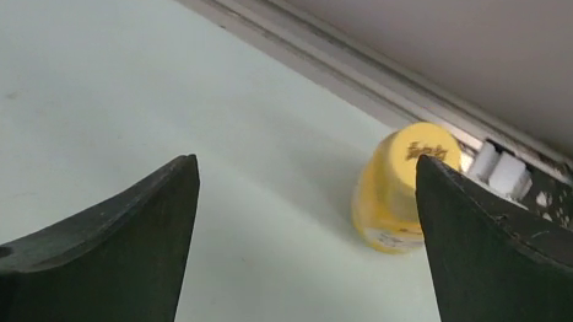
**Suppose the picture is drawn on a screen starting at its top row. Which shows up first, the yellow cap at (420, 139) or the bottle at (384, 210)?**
The yellow cap

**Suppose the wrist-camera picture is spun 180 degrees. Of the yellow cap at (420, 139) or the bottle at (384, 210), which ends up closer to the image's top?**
The bottle

